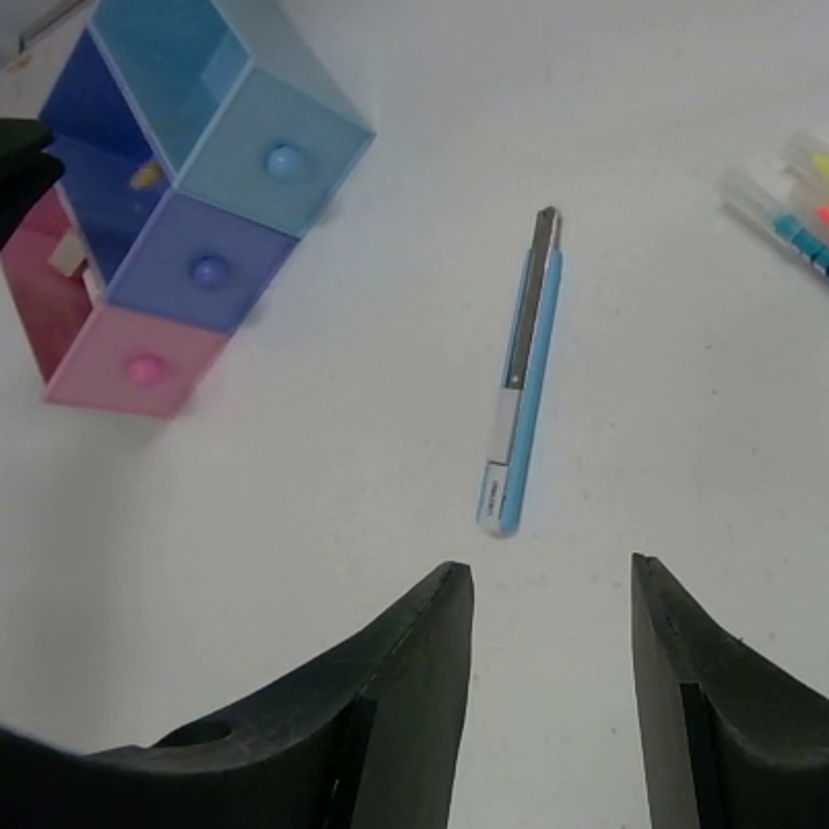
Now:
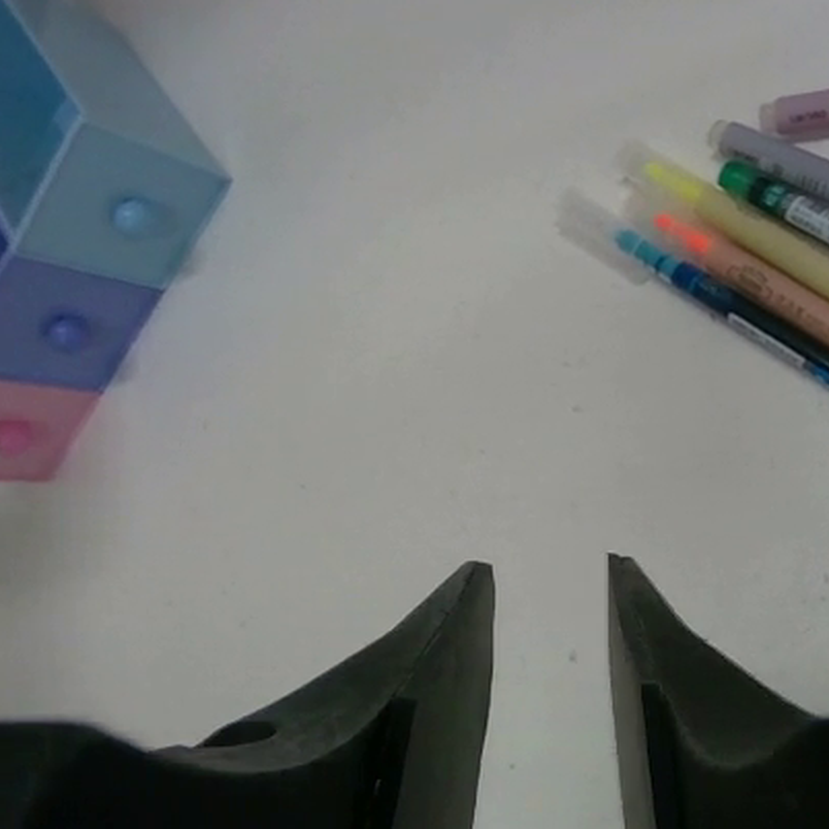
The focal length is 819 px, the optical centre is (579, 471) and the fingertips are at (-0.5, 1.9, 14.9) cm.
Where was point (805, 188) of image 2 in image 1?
out of view
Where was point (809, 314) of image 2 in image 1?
out of view
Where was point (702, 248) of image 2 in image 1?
out of view
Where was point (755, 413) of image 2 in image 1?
out of view
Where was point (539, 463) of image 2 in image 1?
[669, 440]
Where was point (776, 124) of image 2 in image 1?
out of view
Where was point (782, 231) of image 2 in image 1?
out of view
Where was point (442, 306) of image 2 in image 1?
[584, 275]
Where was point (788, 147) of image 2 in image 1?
out of view
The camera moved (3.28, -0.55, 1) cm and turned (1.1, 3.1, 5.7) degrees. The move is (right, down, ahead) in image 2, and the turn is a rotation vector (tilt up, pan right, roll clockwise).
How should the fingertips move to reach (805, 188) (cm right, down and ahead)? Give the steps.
Match in image 1: out of view, so can't triangulate
Depth ~ 25.7 cm
Right of the camera = (x - centre x) * depth / focal length = (805 - 579) * 25.7 / 819 = 7.1 cm
Down from the camera = (y - centre y) * depth / focal length = (188 - 471) * 25.7 / 819 = -8.9 cm
From the fingertips = (right, down, depth) - fingertips = (7.1, -8.9, 25.7) - (-0.5, 1.9, 14.9) = (7.6, -10.8, 10.8) cm
Between the fingers? no
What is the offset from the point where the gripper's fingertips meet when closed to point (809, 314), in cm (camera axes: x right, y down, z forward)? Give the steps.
Match in image 1: out of view, so can't triangulate
Depth ~ 25.0 cm
Right of the camera = (x - centre x) * depth / focal length = (809 - 579) * 25.0 / 819 = 7.0 cm
Down from the camera = (y - centre y) * depth / focal length = (314 - 471) * 25.0 / 819 = -4.8 cm
From the fingertips = (right, down, depth) - fingertips = (7.0, -4.8, 25.0) - (-0.5, 1.9, 14.9) = (7.5, -6.7, 10.1) cm
Between the fingers? no
